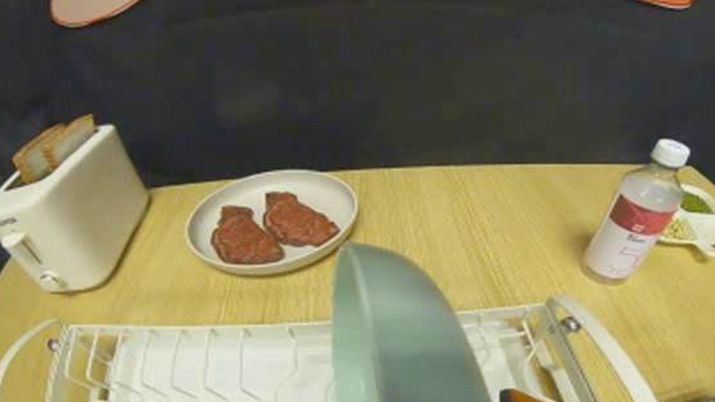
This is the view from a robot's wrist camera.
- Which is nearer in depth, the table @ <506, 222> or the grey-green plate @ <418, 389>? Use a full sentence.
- The nearer to the camera, of the table @ <506, 222> and the grey-green plate @ <418, 389>, is the grey-green plate.
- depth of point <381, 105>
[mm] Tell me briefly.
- Point <381, 105> has a depth from the camera of 585mm.
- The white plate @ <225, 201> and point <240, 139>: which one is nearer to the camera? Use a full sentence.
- Of the white plate @ <225, 201> and point <240, 139>, the camera is closer to the white plate @ <225, 201>.
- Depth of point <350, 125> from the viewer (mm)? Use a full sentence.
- Seen from the camera, point <350, 125> lies at a depth of 606mm.
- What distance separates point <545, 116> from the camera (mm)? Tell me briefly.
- Point <545, 116> appears at a camera distance of 567mm.
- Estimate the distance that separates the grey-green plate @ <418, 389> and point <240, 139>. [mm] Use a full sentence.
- The actual distance between the grey-green plate @ <418, 389> and point <240, 139> is close to 599mm.
